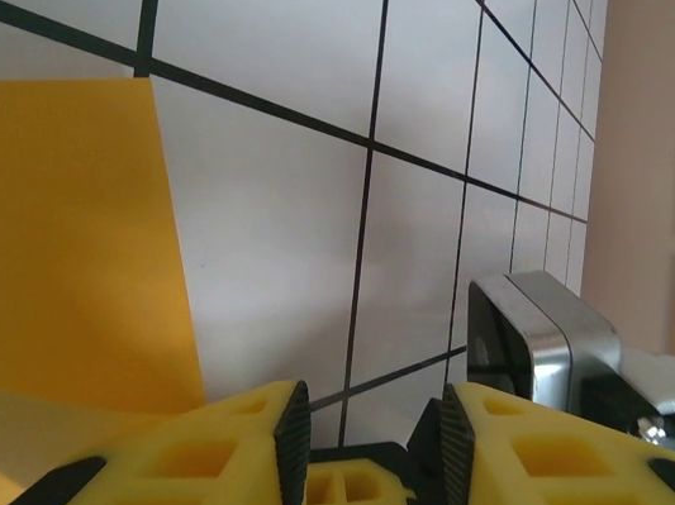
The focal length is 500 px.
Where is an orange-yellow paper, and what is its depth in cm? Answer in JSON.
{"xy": [80, 317], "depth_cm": 11.0}
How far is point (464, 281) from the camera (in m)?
0.293
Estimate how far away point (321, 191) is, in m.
0.177
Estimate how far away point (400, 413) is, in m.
0.240
